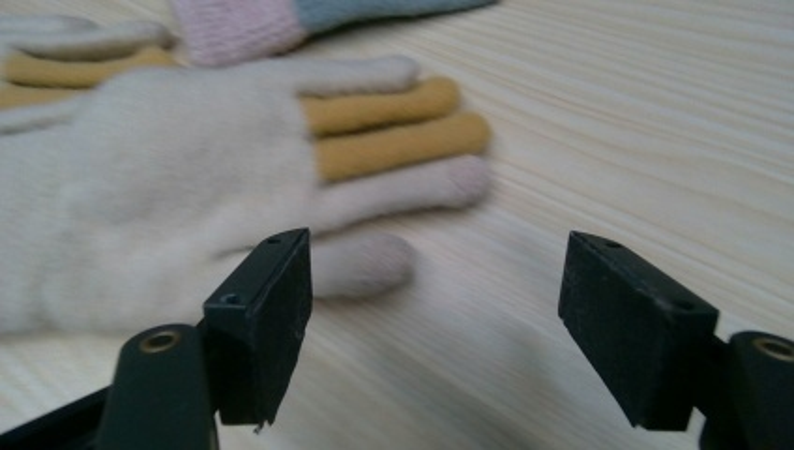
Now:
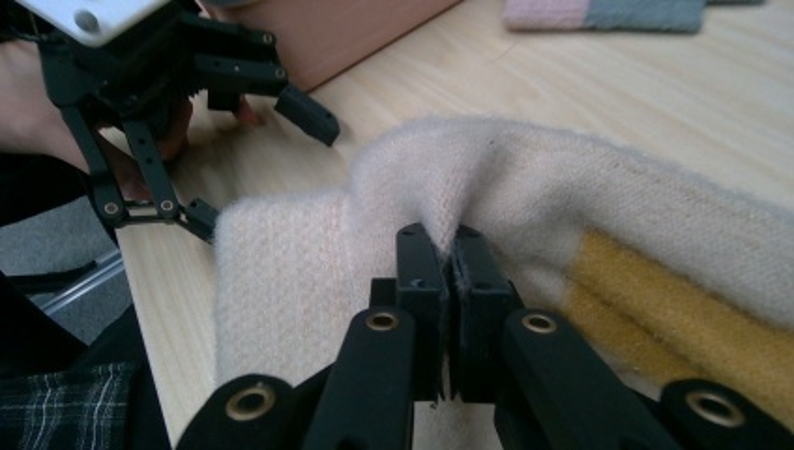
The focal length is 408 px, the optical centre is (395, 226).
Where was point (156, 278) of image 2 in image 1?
out of view
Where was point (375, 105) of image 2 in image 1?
out of view
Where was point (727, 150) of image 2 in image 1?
out of view
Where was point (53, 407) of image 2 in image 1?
out of view
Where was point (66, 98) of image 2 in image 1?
moved
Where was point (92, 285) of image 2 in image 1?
out of view
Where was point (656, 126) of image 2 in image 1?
out of view
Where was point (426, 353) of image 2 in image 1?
on the gripper
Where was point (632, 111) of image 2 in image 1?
out of view
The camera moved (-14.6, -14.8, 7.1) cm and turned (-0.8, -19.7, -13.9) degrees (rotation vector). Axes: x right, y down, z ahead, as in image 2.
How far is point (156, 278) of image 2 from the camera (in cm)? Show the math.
Same point in image 1: out of view, so can't triangulate
Estimated depth: about 23.9 cm
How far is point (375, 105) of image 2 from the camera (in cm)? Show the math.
Same point in image 1: out of view, so can't triangulate
Estimated depth: about 27.3 cm
